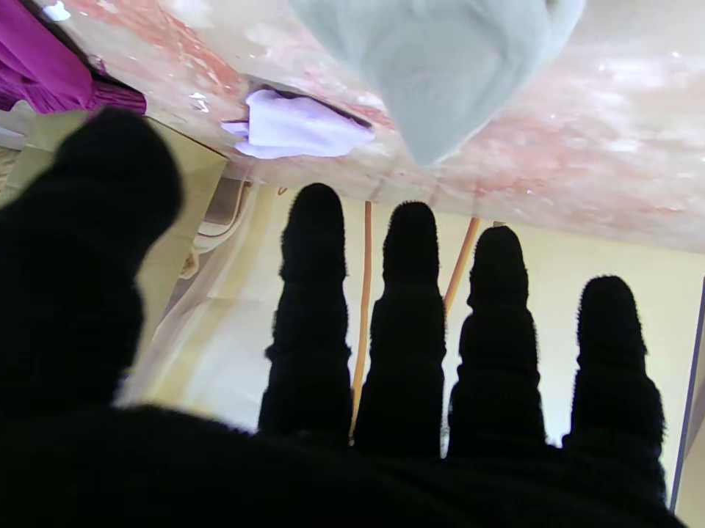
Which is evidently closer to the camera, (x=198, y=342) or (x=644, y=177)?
(x=644, y=177)

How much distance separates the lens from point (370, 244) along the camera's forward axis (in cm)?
56.5

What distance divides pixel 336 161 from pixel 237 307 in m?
0.347

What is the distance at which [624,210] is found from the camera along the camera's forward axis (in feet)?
0.933

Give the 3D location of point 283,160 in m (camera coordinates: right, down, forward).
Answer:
(-0.083, -0.128, 0.498)

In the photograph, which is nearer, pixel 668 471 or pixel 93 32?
pixel 93 32

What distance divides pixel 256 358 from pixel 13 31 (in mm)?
465

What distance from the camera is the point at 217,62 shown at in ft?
0.815

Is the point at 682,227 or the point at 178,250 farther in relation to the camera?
the point at 178,250

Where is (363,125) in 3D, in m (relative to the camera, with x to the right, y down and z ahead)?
(0.008, -0.093, 0.269)

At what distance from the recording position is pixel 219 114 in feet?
1.158

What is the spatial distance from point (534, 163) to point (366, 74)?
0.131 meters

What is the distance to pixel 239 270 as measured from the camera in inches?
26.80

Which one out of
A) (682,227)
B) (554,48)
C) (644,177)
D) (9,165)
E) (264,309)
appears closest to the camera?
(554,48)

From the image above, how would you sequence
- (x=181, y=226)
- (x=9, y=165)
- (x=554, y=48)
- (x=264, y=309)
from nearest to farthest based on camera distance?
1. (x=554, y=48)
2. (x=181, y=226)
3. (x=264, y=309)
4. (x=9, y=165)

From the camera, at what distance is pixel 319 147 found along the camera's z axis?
0.300 metres

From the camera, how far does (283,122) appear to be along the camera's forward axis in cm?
26.7

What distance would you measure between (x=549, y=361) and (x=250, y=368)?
1.340ft

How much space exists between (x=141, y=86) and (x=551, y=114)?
0.315 m

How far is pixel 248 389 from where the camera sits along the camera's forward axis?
59.0 cm

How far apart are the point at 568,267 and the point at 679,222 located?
0.130 m

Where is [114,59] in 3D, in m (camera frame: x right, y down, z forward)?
(-0.167, -0.144, 0.293)

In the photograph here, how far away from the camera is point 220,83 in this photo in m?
0.282
